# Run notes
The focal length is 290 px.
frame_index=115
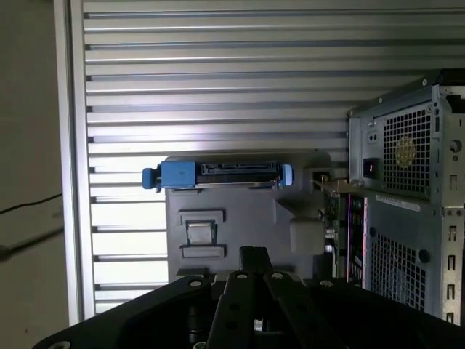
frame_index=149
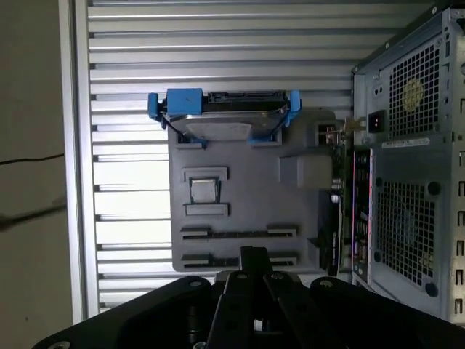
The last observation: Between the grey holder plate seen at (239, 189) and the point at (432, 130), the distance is 21.3cm.
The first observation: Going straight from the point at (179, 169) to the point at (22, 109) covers 128.4cm.
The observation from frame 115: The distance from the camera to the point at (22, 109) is 116.4cm.
